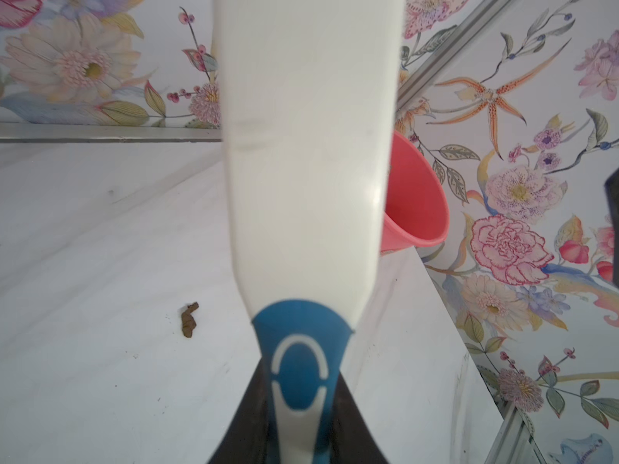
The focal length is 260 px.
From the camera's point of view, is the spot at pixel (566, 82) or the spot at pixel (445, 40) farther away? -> The spot at pixel (445, 40).
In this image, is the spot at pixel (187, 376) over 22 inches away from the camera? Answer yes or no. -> No.
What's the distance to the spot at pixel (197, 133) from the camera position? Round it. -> Roughly 18 inches.
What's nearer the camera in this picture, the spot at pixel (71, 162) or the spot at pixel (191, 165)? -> The spot at pixel (71, 162).
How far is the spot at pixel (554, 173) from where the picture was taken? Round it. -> Roughly 21 inches.
